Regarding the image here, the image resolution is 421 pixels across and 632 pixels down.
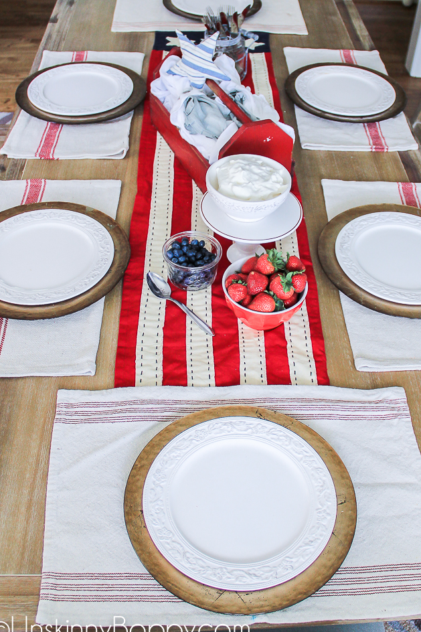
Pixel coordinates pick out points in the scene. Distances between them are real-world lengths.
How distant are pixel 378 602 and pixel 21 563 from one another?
398 mm

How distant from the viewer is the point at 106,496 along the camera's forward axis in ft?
2.04

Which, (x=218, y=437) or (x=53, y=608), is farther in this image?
(x=218, y=437)

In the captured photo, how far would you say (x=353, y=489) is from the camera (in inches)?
24.0

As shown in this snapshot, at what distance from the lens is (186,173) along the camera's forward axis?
1103mm

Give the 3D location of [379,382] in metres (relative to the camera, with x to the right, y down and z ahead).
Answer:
(0.25, 0.10, 0.76)

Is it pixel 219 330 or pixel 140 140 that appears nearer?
pixel 219 330

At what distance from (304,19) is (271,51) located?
0.28 meters

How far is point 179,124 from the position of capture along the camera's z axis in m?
1.03

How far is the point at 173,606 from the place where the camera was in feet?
1.80

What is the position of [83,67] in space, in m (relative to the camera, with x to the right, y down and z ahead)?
(-0.33, -0.64, 1.31)

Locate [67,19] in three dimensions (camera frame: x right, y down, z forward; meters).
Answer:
(-0.45, -0.94, 1.62)

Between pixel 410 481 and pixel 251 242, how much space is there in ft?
1.37

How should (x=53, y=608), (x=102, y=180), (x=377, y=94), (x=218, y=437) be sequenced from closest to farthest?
(x=53, y=608)
(x=218, y=437)
(x=102, y=180)
(x=377, y=94)

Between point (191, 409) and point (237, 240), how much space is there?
0.29 m

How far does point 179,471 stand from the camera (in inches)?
24.4

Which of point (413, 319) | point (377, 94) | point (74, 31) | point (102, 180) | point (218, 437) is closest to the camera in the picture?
point (218, 437)

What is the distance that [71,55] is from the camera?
4.65 feet

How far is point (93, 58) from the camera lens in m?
1.41

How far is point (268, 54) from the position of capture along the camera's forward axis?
1.47m

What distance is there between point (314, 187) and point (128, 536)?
781 millimetres

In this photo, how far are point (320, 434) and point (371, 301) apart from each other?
0.84 feet

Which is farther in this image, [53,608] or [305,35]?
[305,35]
